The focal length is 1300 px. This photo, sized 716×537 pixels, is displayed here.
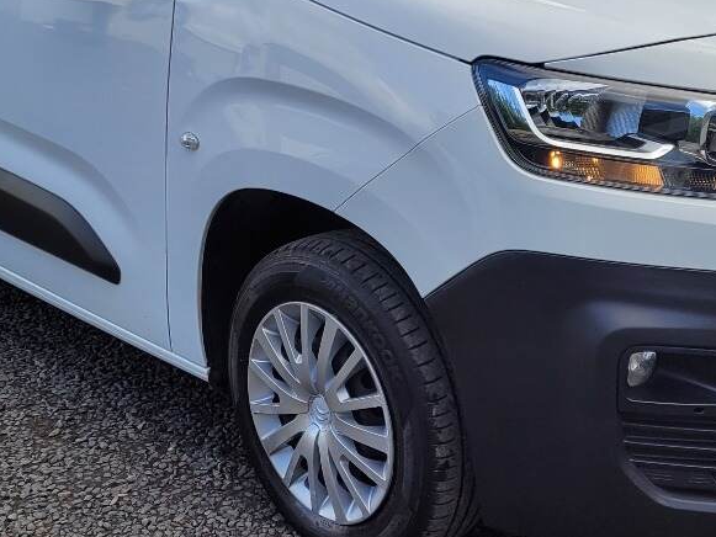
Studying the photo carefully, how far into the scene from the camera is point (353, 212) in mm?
2369

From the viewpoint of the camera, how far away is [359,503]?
2.62 metres

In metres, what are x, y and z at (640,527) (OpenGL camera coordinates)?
(0.47, -0.43, -2.24)

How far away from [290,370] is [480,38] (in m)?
0.85

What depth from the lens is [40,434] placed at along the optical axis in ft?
11.1

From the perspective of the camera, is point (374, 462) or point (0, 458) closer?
point (374, 462)

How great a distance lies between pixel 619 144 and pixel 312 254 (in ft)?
2.23

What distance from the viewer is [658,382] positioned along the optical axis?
2.13 metres

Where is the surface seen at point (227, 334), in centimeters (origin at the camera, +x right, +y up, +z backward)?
(-28, -14, -289)

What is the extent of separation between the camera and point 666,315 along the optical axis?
2076mm

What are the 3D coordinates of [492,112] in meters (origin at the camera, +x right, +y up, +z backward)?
(0.22, 0.26, -2.13)

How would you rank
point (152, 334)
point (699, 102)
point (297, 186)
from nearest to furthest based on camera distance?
point (699, 102), point (297, 186), point (152, 334)

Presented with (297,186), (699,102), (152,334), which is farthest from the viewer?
(152,334)

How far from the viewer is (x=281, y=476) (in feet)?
9.23

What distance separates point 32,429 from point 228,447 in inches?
21.1

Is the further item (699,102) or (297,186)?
(297,186)

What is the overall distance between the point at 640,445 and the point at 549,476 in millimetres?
175

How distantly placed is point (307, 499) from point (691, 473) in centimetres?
88

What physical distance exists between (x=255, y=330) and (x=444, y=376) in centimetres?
53

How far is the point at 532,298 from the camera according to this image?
2147mm

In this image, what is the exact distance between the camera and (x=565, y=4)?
2200 mm

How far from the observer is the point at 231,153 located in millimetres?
2602

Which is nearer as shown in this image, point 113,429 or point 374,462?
point 374,462
